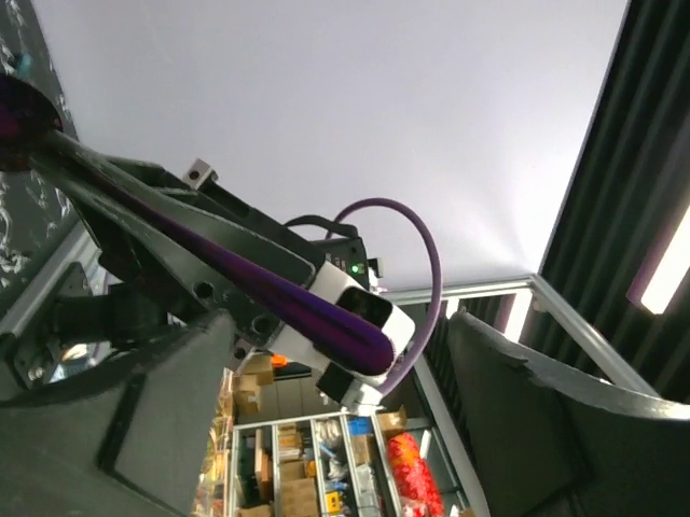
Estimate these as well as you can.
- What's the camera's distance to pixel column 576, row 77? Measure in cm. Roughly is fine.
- 80 cm
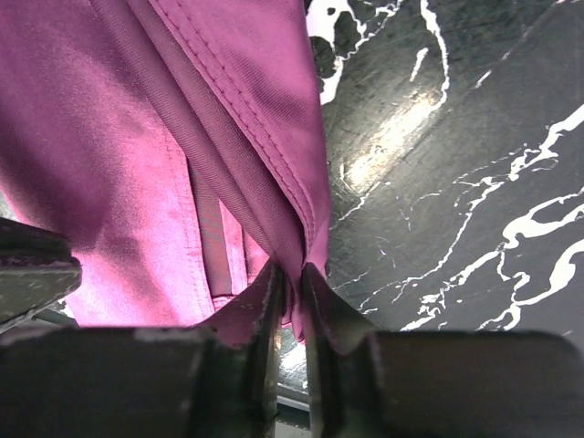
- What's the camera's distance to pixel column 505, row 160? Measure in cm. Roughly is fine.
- 14 cm
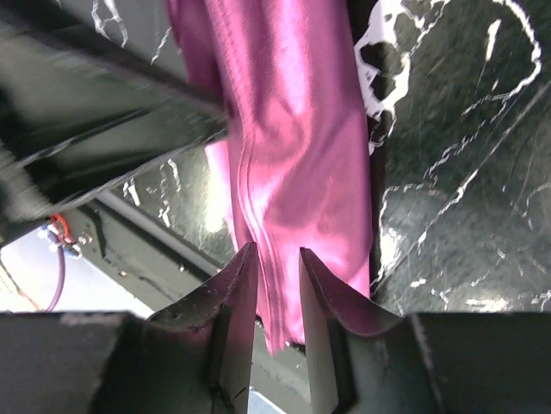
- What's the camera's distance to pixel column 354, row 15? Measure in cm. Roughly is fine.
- 12 cm
